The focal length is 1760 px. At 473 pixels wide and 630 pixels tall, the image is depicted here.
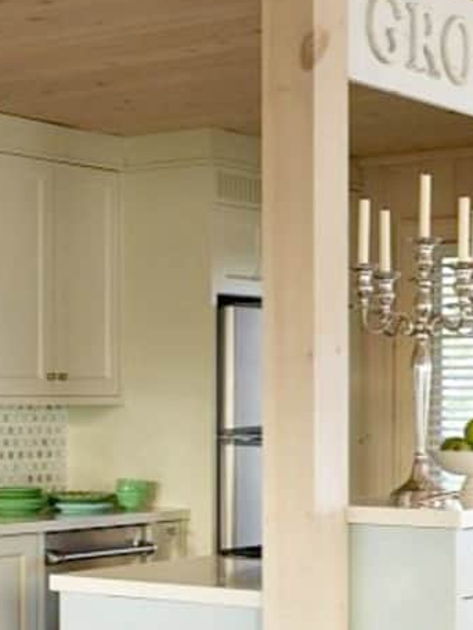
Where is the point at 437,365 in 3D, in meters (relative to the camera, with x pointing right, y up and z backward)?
(0.85, -0.21, -7.47)

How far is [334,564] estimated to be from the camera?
3.76 metres

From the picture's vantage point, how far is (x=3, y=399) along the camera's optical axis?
644 cm

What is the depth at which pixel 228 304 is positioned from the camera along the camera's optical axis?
6.87 metres

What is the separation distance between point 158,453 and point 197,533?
368 mm

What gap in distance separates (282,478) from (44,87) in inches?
102

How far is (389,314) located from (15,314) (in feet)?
8.45

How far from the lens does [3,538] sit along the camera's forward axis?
594cm

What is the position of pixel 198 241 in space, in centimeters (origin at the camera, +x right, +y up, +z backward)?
(-15, 28, -679)

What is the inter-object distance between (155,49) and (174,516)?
206 centimetres

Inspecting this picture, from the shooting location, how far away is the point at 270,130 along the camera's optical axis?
12.5 feet

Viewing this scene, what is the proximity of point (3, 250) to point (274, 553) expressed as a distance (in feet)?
9.66

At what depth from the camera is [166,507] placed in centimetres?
682

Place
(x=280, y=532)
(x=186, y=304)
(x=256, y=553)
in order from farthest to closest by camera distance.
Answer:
(x=186, y=304), (x=256, y=553), (x=280, y=532)

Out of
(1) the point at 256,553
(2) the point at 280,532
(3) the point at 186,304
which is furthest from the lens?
(3) the point at 186,304

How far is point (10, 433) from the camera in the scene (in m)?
6.91

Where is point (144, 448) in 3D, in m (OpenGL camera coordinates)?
(-0.36, -0.53, -6.95)

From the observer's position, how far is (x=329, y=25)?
378 cm

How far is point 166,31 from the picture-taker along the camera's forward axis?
16.9 ft

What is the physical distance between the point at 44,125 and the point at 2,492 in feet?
4.55

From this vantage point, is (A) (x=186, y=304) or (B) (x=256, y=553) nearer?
(B) (x=256, y=553)

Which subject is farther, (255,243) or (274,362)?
(255,243)

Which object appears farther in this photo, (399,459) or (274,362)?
(399,459)
